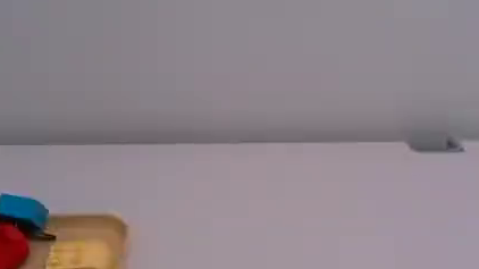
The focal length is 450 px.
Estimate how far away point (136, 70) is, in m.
0.54
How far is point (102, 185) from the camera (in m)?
0.48
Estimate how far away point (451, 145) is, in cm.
57.7
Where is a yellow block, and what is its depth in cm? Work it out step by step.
Position in the image: (75, 261)
Opposite edges: (46, 264), (112, 262)
Span in pixels = sqrt((112 - 46)^2 + (264 - 262)^2) = 66 px
Physical span ≈ 5.0 cm
Depth = focal length * physical span / span in pixels = 450 * 5.0 / 66 = 34.1 cm
